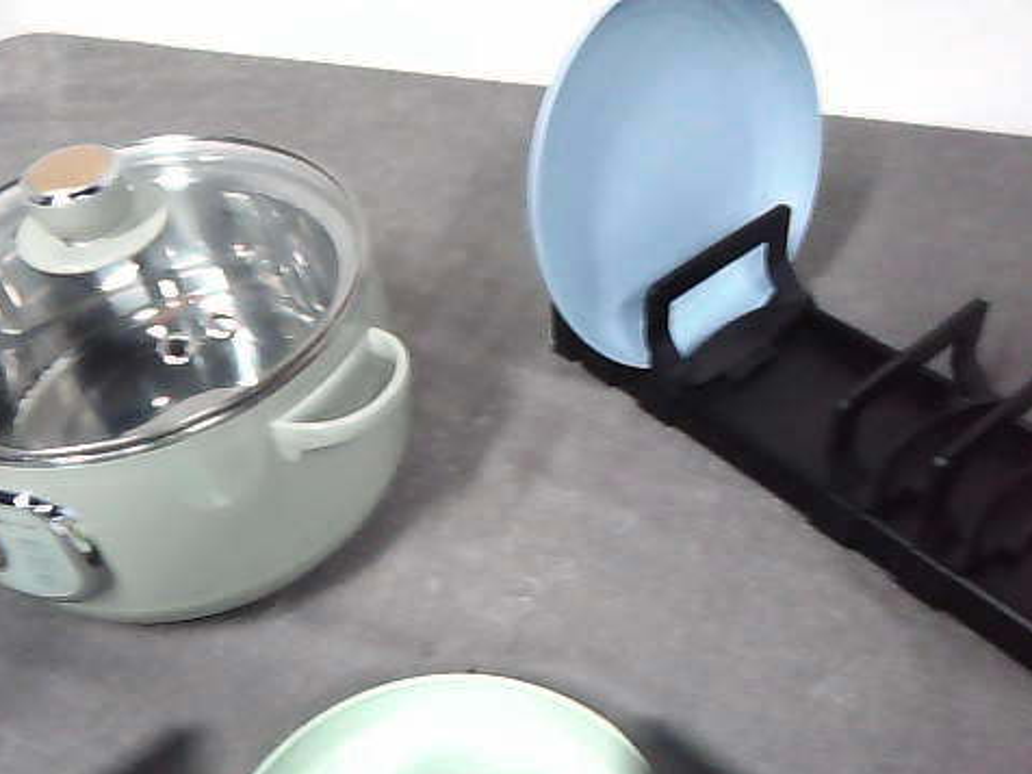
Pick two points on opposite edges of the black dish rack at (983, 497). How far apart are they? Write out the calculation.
Actual size ≈ 12.4 cm
Edge pixels: (815, 526), (968, 305)
Size in pixels = √((968 - 815)² + (526 - 305)²) = 269 px
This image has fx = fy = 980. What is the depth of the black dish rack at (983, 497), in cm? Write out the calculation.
Depth = focal length · actual size / size in pixels = 980 · 12.4 / 269 = 45.2 cm
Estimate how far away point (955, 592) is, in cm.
44.0
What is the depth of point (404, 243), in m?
0.693
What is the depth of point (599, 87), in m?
0.488
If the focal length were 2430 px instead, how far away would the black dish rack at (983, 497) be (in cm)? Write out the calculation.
Depth = focal length · actual size / size in pixels = 2430 · 12.4 / 269 = 112.0 cm
